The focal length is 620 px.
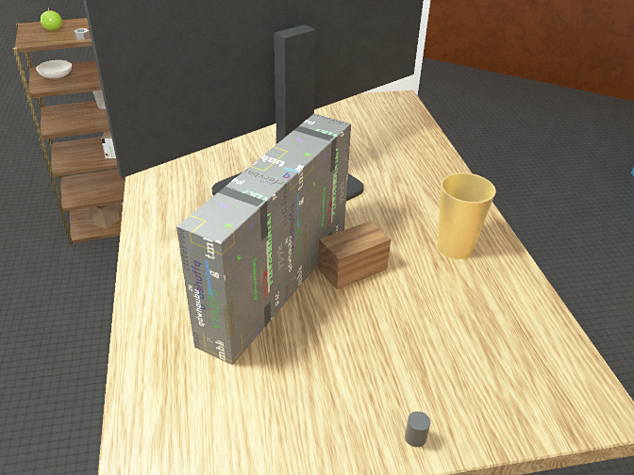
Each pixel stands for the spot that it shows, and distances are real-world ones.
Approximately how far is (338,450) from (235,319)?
18.6 centimetres

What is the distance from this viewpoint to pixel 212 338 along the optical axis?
0.741 meters

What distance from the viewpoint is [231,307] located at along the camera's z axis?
0.701 m

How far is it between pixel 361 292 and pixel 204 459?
1.039 feet

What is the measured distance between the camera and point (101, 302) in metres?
2.033

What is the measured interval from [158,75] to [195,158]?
1.150ft

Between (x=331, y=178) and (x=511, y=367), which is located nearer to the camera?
(x=511, y=367)

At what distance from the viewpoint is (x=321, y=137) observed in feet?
2.655

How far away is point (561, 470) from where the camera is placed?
1.597 metres

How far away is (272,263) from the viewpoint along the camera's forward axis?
2.491ft

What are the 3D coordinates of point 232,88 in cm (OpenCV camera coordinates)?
(-11.8, -20.9, 86.2)

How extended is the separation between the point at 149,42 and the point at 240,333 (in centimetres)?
36.8

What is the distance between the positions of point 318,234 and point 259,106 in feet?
0.699

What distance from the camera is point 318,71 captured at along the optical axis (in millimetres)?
951

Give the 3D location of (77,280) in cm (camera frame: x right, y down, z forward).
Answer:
(-81.9, 14.7, 211.2)

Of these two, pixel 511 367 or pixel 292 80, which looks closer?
pixel 511 367

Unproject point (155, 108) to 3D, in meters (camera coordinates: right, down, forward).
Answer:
(-0.210, -0.167, 0.800)

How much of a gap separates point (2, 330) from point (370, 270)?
1510mm

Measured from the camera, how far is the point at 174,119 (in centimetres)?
82.6

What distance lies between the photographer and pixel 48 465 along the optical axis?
1.573m
